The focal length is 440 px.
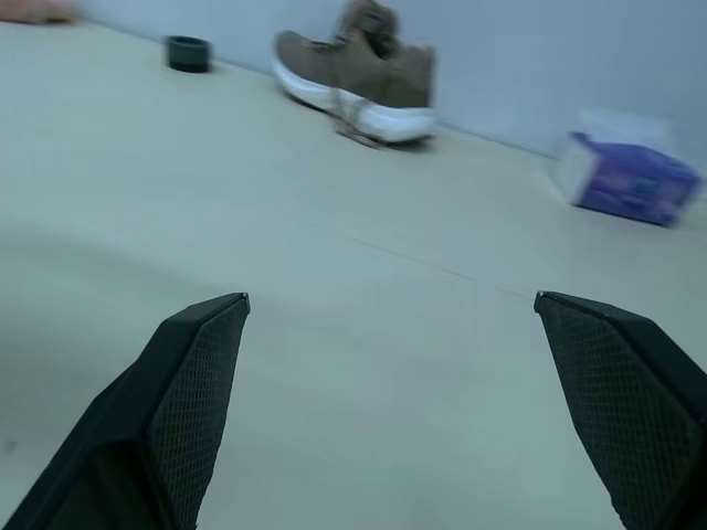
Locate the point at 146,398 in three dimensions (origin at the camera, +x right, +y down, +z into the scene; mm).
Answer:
(-29, 19, 61)

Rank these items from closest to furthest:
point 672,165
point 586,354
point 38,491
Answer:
point 38,491
point 586,354
point 672,165

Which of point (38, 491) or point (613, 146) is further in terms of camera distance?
point (613, 146)

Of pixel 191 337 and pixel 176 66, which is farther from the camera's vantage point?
pixel 176 66

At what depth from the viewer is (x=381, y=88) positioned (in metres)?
0.492

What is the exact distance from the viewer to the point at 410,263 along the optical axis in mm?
313

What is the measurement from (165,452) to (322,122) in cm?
51.0

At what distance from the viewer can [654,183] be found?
462 mm

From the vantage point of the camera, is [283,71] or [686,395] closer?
[686,395]

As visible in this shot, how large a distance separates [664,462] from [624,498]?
1.2cm

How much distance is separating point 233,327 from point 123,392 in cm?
3.2

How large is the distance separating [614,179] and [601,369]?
470mm

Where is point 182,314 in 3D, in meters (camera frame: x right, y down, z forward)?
(-0.032, 0.009, 0.081)

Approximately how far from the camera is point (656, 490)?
0.063 meters

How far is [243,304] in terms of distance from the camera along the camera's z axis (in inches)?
3.88

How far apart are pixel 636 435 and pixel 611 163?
476mm

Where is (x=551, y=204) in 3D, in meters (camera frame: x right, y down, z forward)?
(0.220, -0.067, 0.471)

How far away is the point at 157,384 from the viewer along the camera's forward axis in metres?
0.063

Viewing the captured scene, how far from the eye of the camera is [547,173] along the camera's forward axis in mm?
557

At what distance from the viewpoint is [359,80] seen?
0.503 m

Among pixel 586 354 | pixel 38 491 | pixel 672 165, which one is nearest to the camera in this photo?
pixel 38 491

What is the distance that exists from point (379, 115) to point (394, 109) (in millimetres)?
18

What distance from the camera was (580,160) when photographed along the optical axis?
487 mm
